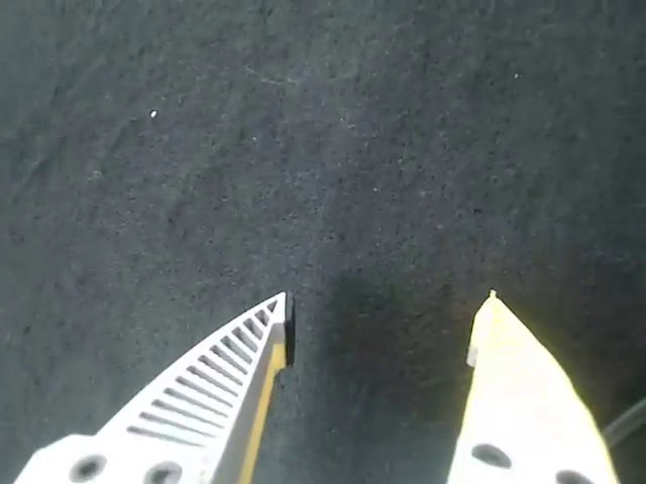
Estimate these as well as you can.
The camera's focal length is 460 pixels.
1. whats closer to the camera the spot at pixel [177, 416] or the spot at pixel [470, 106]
the spot at pixel [177, 416]
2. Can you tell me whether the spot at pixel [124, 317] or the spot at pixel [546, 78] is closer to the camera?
the spot at pixel [546, 78]
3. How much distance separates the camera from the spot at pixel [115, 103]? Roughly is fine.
0.16 metres
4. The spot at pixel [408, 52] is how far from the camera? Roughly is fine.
0.13 metres
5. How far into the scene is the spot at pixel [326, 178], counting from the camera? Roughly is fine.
0.14 metres
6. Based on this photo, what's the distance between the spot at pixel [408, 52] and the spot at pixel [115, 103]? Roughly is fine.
0.10 metres
